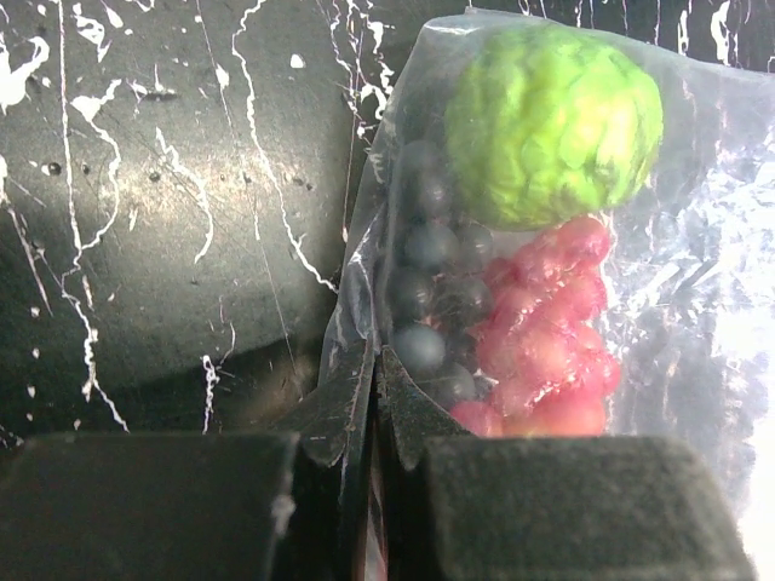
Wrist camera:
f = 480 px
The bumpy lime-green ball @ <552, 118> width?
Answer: 6.9 cm
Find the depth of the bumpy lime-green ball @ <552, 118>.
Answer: 14.5 cm
